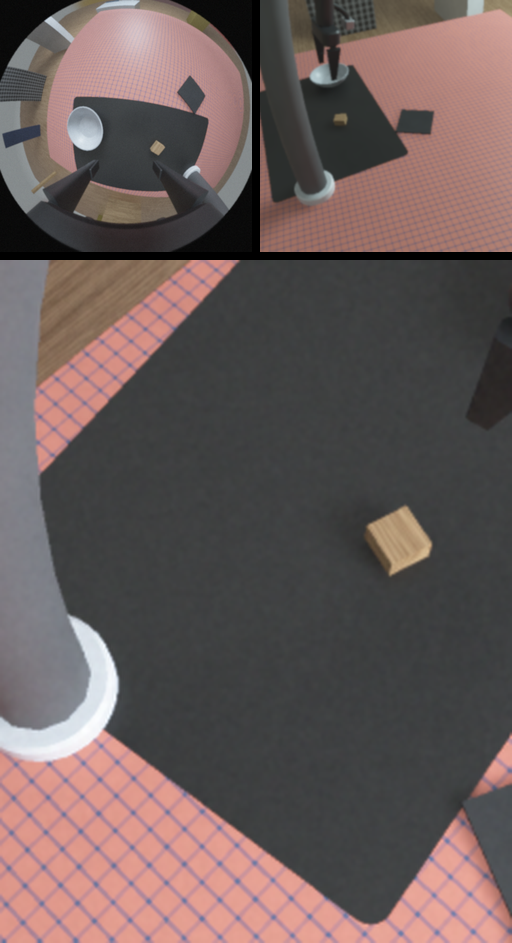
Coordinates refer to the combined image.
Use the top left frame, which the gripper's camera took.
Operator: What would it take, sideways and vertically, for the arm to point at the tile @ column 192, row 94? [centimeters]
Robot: Right by 21.2 centimetres, up by 16.4 centimetres.
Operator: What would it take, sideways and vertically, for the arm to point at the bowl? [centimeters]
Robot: Left by 13.4 centimetres, up by 5.4 centimetres.
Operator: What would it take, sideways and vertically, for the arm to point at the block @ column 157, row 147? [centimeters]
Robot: Right by 8.9 centimetres, up by 0.0 centimetres.
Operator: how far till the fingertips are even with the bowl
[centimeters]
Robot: 12.6 centimetres.
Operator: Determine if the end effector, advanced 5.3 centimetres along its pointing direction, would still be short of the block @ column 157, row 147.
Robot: Yes.
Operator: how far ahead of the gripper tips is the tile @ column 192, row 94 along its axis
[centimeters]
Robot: 7.4 centimetres.
